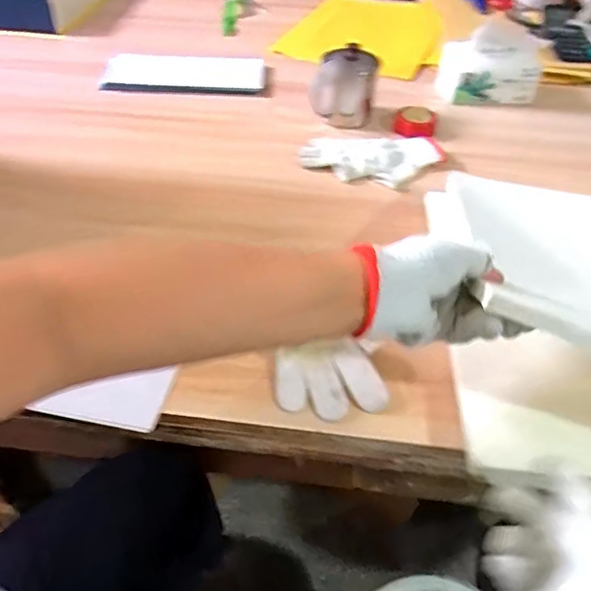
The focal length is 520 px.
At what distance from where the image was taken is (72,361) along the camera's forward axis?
284mm

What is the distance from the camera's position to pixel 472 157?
77.7 cm

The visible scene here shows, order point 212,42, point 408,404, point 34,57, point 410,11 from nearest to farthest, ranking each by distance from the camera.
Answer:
point 408,404
point 34,57
point 212,42
point 410,11

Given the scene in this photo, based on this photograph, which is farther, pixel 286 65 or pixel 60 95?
pixel 286 65

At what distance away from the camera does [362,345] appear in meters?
0.480

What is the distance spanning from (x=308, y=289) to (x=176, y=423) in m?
0.211

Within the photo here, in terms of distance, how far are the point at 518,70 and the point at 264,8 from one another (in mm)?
628

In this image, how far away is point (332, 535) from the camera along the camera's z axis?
1.216m

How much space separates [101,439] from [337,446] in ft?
1.070

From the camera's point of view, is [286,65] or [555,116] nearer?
[555,116]

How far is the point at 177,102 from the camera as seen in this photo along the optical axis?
0.870m

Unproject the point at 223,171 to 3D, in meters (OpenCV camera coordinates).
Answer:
(-0.101, -0.174, 0.732)

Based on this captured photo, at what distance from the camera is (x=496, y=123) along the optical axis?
84.3 cm

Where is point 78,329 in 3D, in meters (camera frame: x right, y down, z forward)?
(-0.118, 0.019, 0.282)

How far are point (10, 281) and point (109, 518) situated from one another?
41.6cm

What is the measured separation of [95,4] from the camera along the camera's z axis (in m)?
1.137

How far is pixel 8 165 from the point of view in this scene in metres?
0.714

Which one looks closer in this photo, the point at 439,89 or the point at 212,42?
the point at 439,89

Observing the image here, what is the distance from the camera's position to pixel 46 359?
0.905 feet

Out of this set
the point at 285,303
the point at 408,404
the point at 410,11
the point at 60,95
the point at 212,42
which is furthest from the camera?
the point at 410,11

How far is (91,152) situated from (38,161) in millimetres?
73

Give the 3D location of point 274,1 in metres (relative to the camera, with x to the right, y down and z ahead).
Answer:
(-0.050, -0.697, 1.235)

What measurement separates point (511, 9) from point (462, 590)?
1.164 meters
